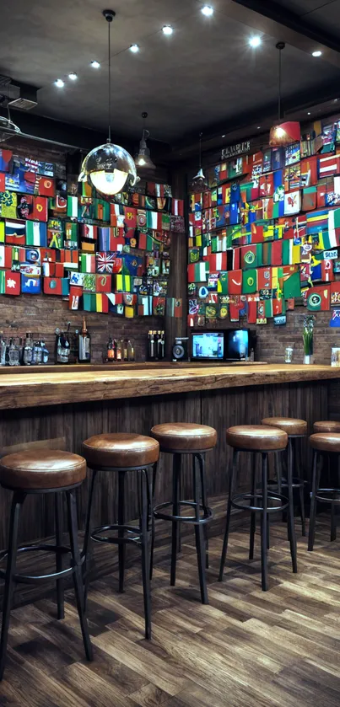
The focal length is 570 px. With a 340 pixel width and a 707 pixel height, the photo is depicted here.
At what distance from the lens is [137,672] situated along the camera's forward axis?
2.05 metres

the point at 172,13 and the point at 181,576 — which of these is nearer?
the point at 181,576

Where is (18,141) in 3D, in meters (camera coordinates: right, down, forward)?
(-1.59, -2.23, 5.96)

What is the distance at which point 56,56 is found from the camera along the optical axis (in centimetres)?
474

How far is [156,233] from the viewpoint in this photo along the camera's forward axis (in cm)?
697

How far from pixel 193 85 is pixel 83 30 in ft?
4.18

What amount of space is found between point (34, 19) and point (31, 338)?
292cm

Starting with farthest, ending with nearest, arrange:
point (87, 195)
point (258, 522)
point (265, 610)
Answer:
point (87, 195), point (258, 522), point (265, 610)

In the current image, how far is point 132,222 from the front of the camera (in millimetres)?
6762

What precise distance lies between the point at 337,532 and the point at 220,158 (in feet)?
14.8

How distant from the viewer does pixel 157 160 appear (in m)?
6.95

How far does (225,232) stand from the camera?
21.4ft

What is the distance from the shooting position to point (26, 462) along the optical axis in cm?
205

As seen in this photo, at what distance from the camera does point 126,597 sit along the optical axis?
2.68 m

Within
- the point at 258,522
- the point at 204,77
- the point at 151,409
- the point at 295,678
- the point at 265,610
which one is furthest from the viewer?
the point at 204,77

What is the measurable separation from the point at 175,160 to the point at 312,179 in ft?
6.75

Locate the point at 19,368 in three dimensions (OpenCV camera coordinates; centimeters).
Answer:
(-112, 11, 423)

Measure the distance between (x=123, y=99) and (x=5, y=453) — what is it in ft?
13.9

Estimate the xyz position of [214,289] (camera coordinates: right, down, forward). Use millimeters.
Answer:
(524, -752, 6648)

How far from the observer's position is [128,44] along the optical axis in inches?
178

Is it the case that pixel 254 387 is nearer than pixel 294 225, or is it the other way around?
pixel 254 387

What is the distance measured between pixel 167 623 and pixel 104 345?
14.5 feet

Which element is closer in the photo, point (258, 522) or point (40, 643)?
point (40, 643)
